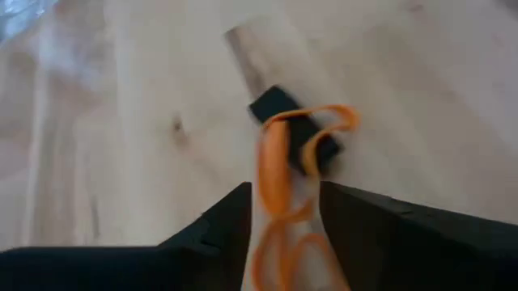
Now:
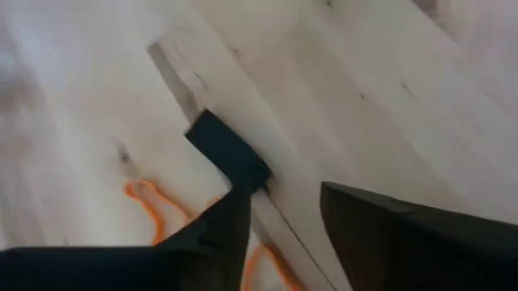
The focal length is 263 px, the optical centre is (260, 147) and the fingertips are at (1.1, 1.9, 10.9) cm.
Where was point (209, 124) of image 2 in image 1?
[275, 97]
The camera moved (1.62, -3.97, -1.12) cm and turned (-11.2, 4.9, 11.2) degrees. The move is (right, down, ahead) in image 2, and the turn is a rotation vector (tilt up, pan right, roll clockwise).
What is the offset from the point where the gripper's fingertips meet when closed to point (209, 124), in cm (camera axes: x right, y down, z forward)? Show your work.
In image 1: (275, 97)
Lens distortion: small
With the camera's turn undone = (275, 97) rotated by (11.2, -4.9, -11.2) degrees = (237, 41)
Parallax in y = 41 - 124 = -83 px
Pixels from centre = 41 - 147 = -106 px
Depth = (focal length · move down - pixels from centre · move ahead) / parallax = (263 · (-3.97) - (-106) · (-1.12)) / (-83) = (-1044.11 - 118.72) / (-83) = -1162.83 / (-83) = 14.0 cm
Right of the camera = (x - centre x) · depth / focal length = (209 - 260) · 14.0 / 263 = -2.7 cm
Down from the camera = (y - centre y) · depth / focal length = (124 - 147) · 14.0 / 263 = -1.2 cm
Offset = (right, down, depth) - fingertips = (-2.7, -1.2, 14.0) - (1.1, 1.9, 10.9) = (-3.8, -3.1, 3.1) cm
If I closed now, would that point be between the fingertips? no
